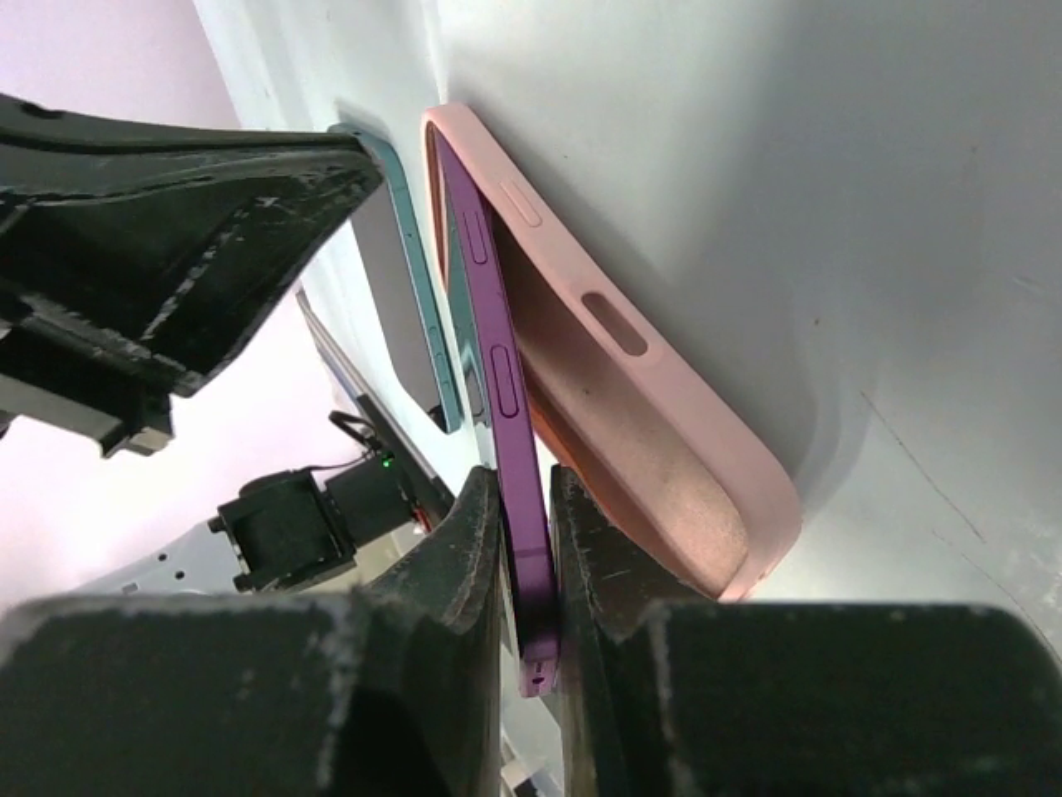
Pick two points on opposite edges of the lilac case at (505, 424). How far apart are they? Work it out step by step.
Real size ≈ 12.3 cm
Endpoints: (466, 170), (547, 689)
Size in pixels = √((547 - 466)² + (689 - 170)²) = 525 px
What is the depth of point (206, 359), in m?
0.19
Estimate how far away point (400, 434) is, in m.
0.53
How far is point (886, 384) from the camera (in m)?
0.10
